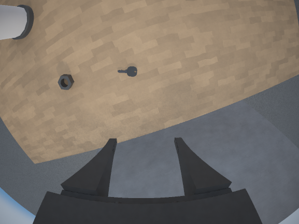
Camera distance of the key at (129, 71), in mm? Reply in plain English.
The depth of the key at (129, 71) is 291 millimeters.
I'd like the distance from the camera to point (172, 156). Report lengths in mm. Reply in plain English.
From the lens, point (172, 156) is about 718 millimeters away.
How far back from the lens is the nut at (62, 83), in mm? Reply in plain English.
The nut at (62, 83) sits 287 millimeters from the camera.
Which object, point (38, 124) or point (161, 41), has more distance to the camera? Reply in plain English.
Between point (38, 124) and point (161, 41), the greater distance from the camera belongs to point (38, 124).
